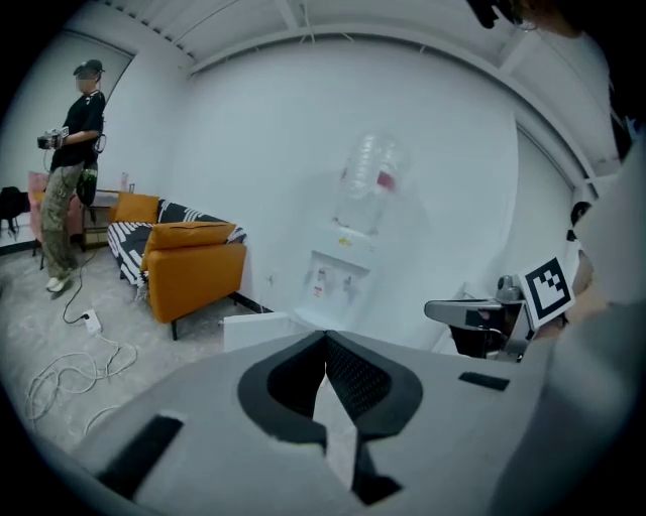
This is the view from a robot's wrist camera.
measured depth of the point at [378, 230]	681 millimeters
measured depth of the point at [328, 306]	653 millimeters
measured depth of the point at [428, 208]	791 millimeters
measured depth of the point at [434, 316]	166 millimeters
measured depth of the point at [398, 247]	869 millimeters
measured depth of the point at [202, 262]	740 millimeters
